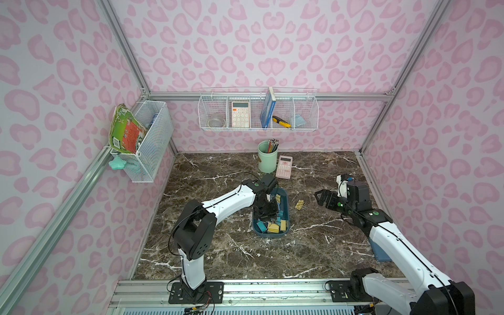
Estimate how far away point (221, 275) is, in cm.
79.5
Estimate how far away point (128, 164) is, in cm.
73.2
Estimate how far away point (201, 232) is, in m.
0.475
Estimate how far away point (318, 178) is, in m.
1.103
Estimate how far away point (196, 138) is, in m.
1.201
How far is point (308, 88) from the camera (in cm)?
96.6
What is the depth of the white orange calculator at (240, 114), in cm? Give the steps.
Physical span ≈ 12.8 cm
Endpoints: (240, 101), (240, 127)
Apparent span = 127 - 101 = 26 px
Focal length ≈ 200 px
Depth = focal length × physical span / apparent span = 200 × 12.8 / 26 = 98.5 cm
